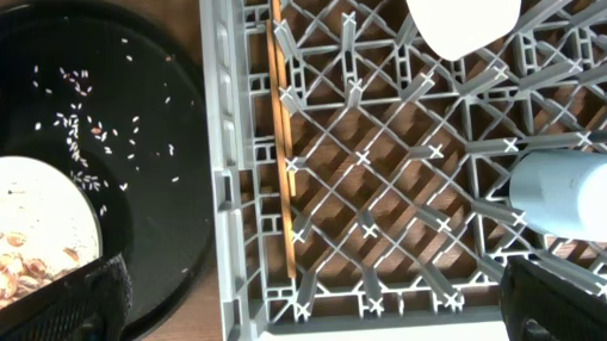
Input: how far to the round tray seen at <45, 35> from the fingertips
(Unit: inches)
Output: 17.4 in
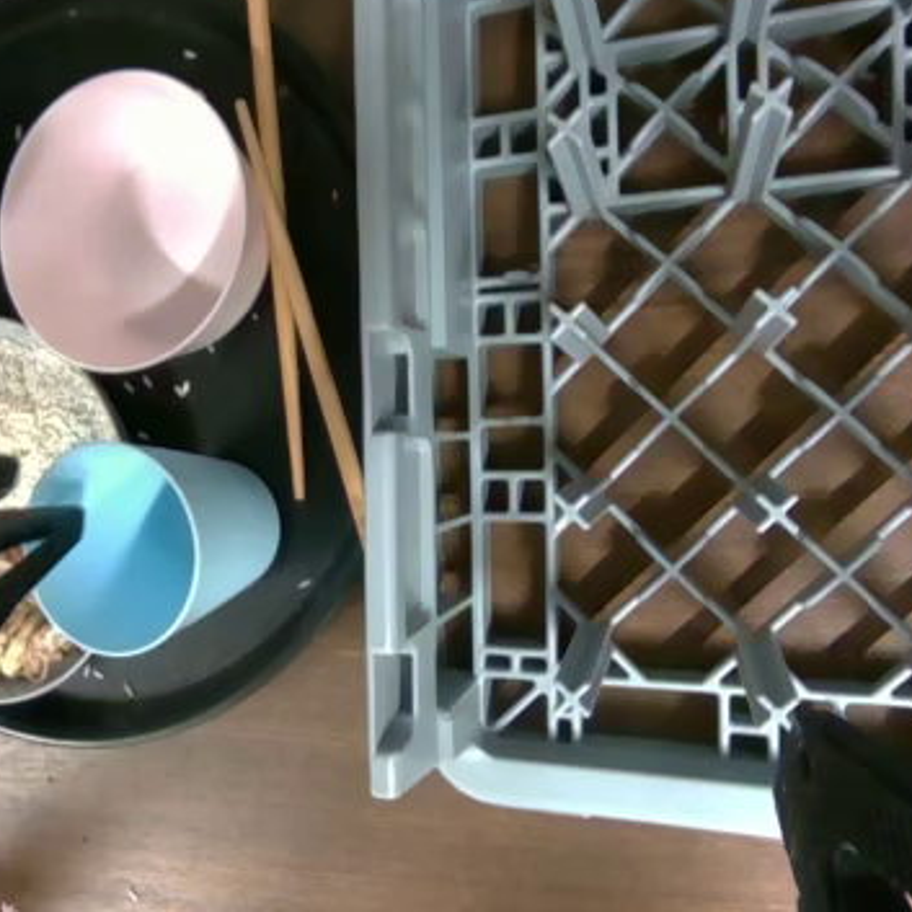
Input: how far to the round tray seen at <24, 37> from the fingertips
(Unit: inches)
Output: 16.8 in
